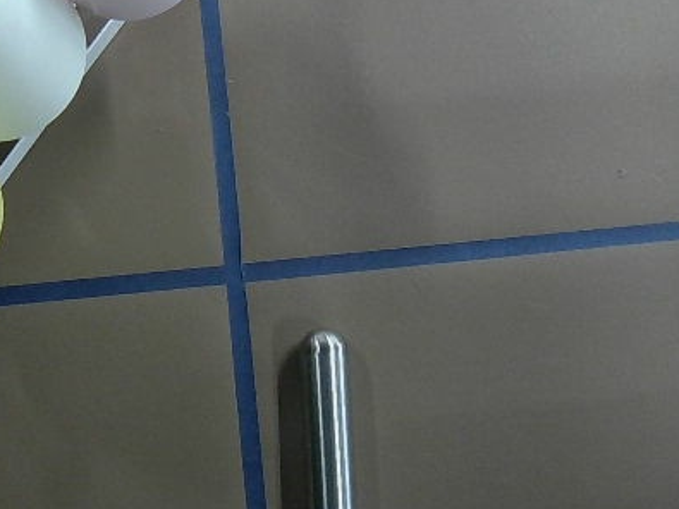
Which lies at a shorter distance from the camera: the surface at (59, 86) or the surface at (294, 250)? surface at (59, 86)
Quick sanity check: the surface at (473, 496) more than 80cm out from the camera? Yes or no? no
Give me the range from the camera to the surface at (293, 425). I need it in centimetres. 40.3
I want to know how far the surface at (473, 496) is from the surface at (59, 86). I need it in centimetres. 27.6
Give me the range from the camera to the surface at (440, 121). I need it in centimetres. 42.4
How far is the surface at (117, 439) from where the picture was taken in centimetres? 39.4
Distance of the surface at (470, 245) from the lens in centimetres? 42.0
